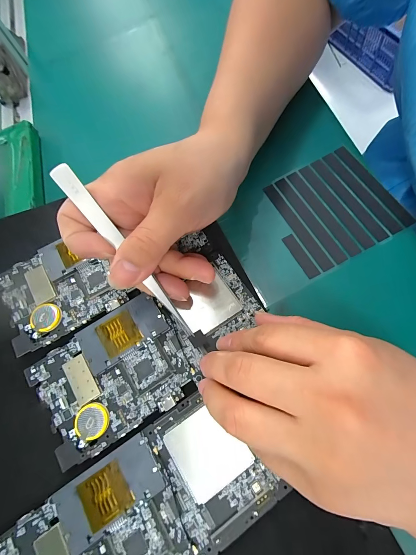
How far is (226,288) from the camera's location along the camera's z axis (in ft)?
0.642

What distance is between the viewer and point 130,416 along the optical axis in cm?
16.9

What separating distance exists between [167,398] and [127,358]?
1.48 inches

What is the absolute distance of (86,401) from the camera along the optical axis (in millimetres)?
169

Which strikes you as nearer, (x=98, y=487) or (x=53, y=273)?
(x=98, y=487)

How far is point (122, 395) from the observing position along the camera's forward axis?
0.173 m

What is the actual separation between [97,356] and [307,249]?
0.174 meters

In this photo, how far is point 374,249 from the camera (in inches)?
8.09

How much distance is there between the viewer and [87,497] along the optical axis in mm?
149

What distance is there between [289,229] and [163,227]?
12.0cm

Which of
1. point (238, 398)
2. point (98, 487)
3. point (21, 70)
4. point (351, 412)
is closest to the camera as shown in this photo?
point (351, 412)

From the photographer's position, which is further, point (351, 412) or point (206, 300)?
point (206, 300)

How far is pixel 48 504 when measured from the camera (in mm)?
151

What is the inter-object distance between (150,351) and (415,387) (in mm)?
144

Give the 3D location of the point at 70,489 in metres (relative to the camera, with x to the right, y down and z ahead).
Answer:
(-0.077, 0.119, 0.151)

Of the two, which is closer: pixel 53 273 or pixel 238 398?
pixel 238 398

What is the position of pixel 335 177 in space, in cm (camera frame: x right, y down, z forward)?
(11.2, -8.7, 23.5)

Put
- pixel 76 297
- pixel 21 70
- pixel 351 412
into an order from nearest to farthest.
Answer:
pixel 351 412
pixel 76 297
pixel 21 70

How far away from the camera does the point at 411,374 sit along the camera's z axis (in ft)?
0.368

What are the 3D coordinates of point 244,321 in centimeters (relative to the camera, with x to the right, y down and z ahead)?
(2.6, 3.1, 18.8)

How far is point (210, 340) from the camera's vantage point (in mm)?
185
